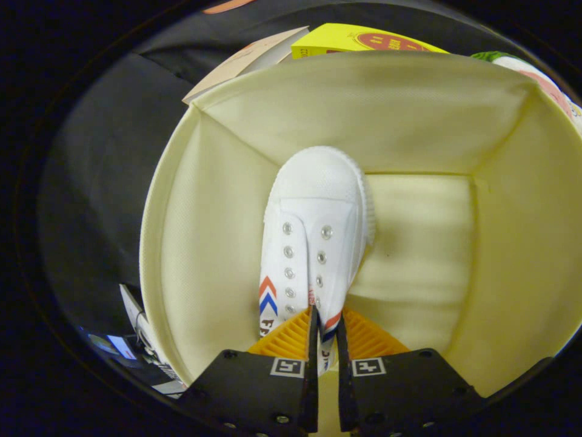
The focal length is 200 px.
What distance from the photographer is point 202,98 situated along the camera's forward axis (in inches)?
3.11

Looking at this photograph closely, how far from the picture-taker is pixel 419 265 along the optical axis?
146 mm

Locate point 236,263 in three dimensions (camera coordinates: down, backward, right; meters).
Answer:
(0.037, -0.140, -0.042)

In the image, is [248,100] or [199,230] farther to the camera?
[199,230]

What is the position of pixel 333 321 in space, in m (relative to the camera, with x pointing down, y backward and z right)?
(0.075, -0.106, 0.023)

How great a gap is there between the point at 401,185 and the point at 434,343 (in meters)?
0.194

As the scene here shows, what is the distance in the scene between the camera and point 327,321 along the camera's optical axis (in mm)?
107

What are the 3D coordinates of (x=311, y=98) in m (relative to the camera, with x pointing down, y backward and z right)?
(-0.071, -0.083, 0.007)

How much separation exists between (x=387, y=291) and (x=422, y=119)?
0.165 meters

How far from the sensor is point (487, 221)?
4.06 inches

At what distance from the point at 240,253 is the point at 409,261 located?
0.482 feet

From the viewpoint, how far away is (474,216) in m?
0.125

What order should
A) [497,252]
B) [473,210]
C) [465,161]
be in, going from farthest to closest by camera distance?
1. [473,210]
2. [465,161]
3. [497,252]

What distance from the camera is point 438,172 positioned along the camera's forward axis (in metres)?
0.142

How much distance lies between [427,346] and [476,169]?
0.207 meters

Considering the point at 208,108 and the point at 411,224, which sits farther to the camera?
the point at 411,224

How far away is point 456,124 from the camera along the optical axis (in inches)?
2.75

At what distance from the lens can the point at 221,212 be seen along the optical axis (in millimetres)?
127

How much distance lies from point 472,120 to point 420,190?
10.9 centimetres

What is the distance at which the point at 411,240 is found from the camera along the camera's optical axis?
0.155 m

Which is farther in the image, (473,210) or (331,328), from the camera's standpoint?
(473,210)

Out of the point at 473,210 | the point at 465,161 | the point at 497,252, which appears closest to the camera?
the point at 497,252

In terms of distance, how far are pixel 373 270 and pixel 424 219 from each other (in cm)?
7.5
